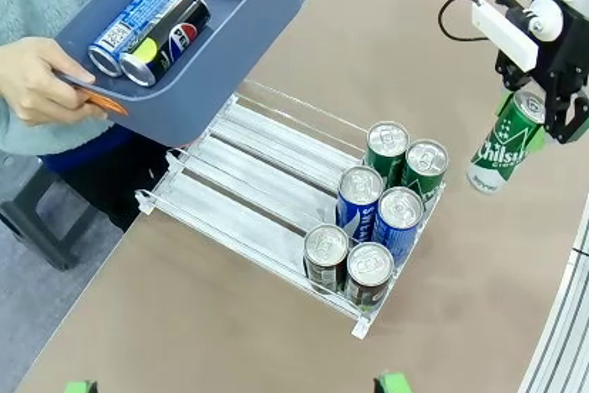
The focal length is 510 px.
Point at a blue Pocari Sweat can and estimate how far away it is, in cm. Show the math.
Pixel: (360, 187)
Opposite edges: (337, 198), (376, 207)
Span in the image = √((376 - 337)² + (207 - 198)²) = 40 px
Actual span ≈ 4.6 cm
Distance = focal length × actual span / span in the image = 510 × 4.6 / 40 = 58.6 cm
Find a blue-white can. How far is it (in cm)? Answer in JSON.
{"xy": [401, 208], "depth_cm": 55.4}
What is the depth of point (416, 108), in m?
0.768
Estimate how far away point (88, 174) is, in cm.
90.7
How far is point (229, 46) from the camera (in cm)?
52.3
